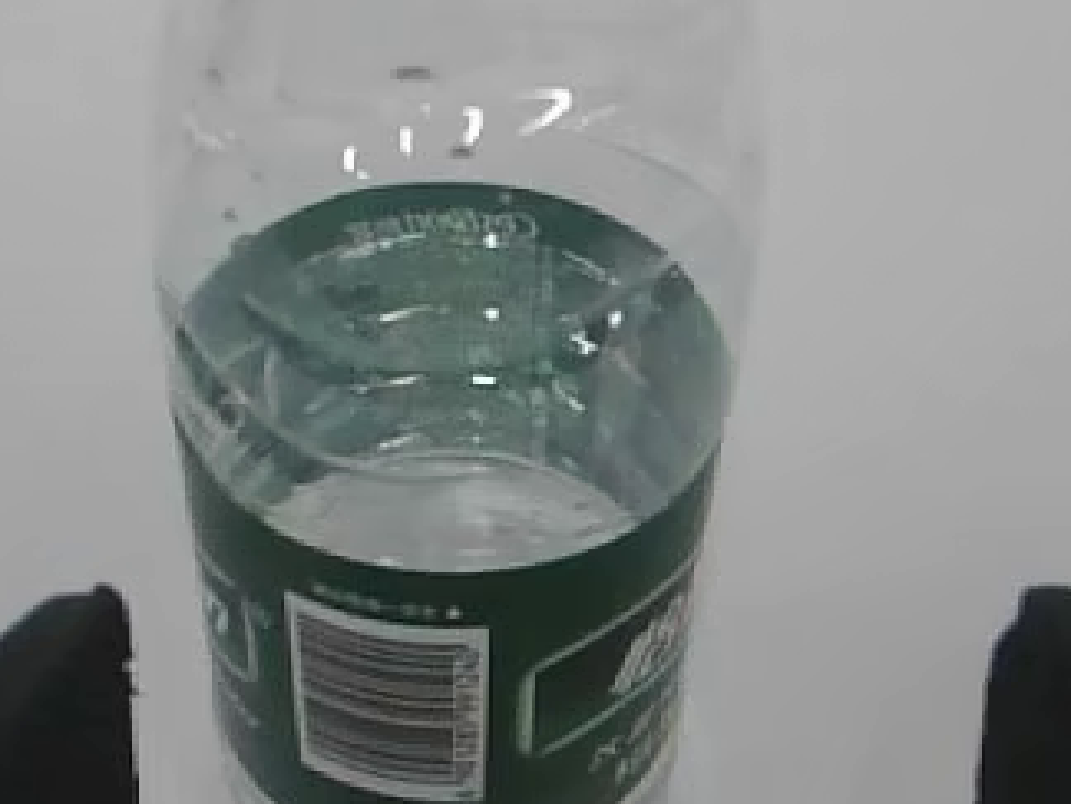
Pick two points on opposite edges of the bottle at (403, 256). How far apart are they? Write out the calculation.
Physical span ≈ 11.0 cm
Endpoints: (157, 256), (752, 256)
Apparent span = 752 - 157 = 595 px
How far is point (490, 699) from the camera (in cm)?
16.5
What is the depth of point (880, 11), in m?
0.377
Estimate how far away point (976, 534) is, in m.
0.256
